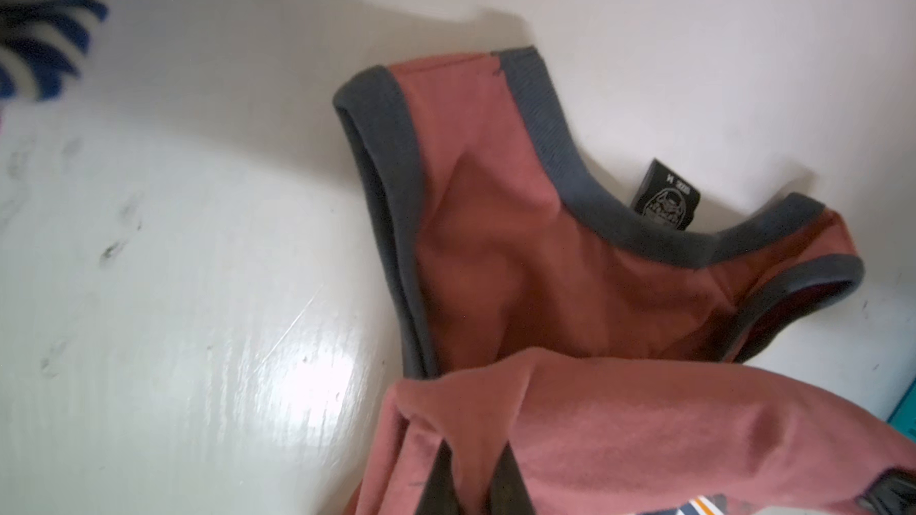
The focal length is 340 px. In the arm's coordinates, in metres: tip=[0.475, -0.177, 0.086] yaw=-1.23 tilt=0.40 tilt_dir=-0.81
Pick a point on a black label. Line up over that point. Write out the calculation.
Black label: at (665, 201)
Spot straight below the gripper: (424, 351)
Gap right in the image ≈ 0.130 m
Gap up in the image ≈ 0.052 m
Image right, in the arm's axes = (cos(yaw), sin(yaw)) = (cos(-1.23), sin(-1.23)) = (0.334, -0.942)
Image up, in the arm's axes = (-sin(yaw), cos(yaw)) = (0.942, 0.334)
Move = gap right · image right + gap up · image up = 0.130 · (0.334, -0.942) + 0.052 · (0.942, 0.334) = (0.092, -0.105) m
New position = tip + move = (0.475, -0.177) + (0.092, -0.105) = (0.567, -0.282) m
Length of the move = √(0.092² + (-0.105)²) = 0.140 m
Already lined up (within 0.02 m)? 0.140 ≥ 0.02, so no
